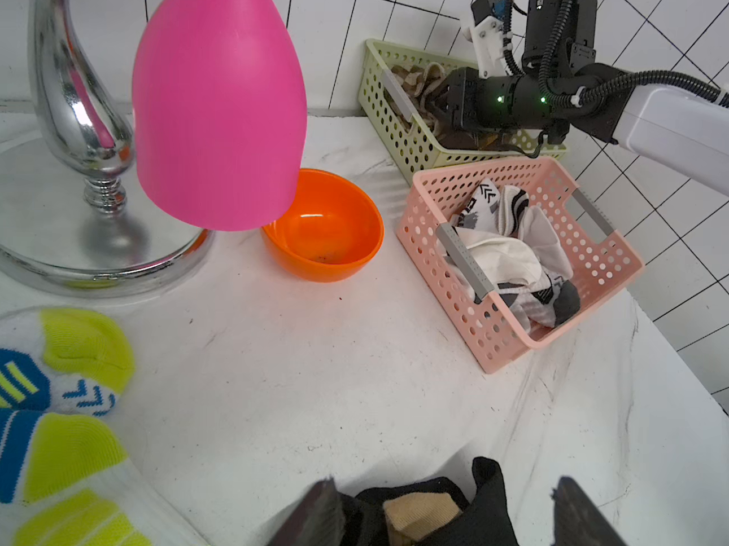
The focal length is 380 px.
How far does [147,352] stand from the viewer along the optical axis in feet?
0.998

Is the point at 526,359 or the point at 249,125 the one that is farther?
the point at 526,359

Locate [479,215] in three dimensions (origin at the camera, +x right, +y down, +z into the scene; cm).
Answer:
(15.6, -7.2, 48.8)

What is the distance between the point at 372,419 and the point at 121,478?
16.5cm

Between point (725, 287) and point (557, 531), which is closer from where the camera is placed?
point (557, 531)

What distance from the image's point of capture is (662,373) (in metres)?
0.477

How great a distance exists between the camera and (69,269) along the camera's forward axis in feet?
0.996

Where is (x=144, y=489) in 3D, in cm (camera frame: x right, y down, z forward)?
(-12.9, 12.3, 25.6)

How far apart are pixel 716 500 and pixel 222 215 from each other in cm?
59.3

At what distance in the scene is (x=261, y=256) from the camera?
0.378m

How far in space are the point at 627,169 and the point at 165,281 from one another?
0.672 metres

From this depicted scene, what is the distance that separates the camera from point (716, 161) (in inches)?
10.23

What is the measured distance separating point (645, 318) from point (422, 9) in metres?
0.548

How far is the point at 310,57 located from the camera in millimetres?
518

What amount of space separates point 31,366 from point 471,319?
0.328 m

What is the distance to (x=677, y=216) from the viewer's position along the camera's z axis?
53.0 centimetres

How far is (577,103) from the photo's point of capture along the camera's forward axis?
325mm

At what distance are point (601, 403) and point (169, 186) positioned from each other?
1.532 feet

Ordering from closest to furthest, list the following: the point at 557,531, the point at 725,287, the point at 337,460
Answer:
the point at 557,531 → the point at 337,460 → the point at 725,287

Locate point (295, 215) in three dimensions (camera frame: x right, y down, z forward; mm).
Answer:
(-62, -52, 387)

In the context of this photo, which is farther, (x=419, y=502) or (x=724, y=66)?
(x=724, y=66)

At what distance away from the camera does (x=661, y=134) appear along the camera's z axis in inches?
11.25

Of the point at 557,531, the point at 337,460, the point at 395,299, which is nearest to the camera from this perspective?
the point at 557,531
